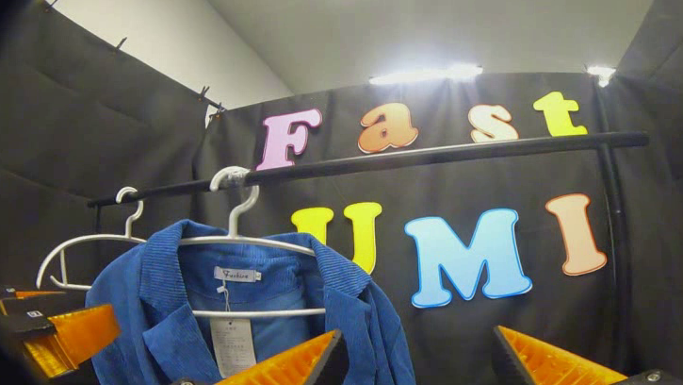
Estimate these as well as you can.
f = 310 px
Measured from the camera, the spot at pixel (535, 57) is 2.05 m away.
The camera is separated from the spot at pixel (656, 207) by 0.46 m.
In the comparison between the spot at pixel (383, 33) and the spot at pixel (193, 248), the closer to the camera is the spot at pixel (193, 248).
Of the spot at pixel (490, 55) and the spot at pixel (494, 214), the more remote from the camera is the spot at pixel (490, 55).
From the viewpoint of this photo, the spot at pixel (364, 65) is 2.65 m away.
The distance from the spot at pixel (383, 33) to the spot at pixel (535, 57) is 1.39 m.
